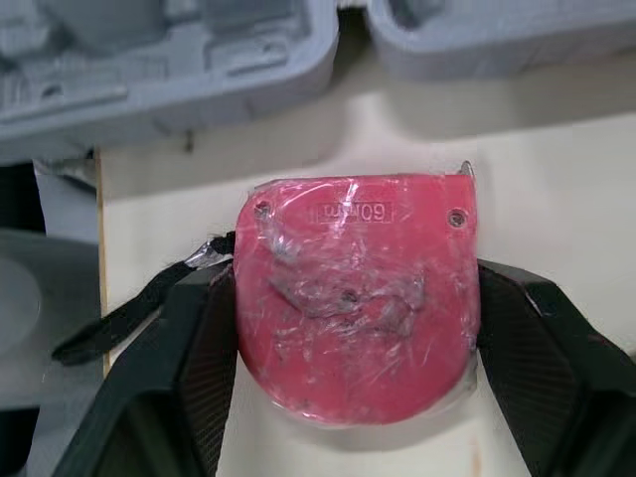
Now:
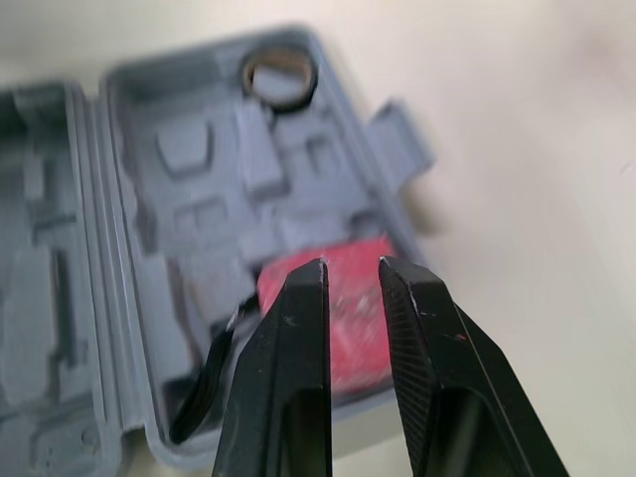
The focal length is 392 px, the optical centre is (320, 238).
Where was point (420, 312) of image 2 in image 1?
on the gripper
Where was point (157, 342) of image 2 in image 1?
out of view
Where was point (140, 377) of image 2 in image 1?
out of view
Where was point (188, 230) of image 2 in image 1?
out of view
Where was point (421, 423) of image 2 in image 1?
on the gripper
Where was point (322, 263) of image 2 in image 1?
moved
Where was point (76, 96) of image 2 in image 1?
out of view
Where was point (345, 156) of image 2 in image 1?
out of view
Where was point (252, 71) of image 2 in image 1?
out of view
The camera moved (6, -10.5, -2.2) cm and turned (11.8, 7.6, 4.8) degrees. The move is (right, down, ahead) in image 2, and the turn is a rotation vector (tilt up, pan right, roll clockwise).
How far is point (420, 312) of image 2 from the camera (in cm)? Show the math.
Match in image 1: it moves with the camera, so can't triangulate
Estimated depth: about 6.9 cm
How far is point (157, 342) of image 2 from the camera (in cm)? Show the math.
Match in image 1: out of view, so can't triangulate
Estimated depth: about 14.8 cm
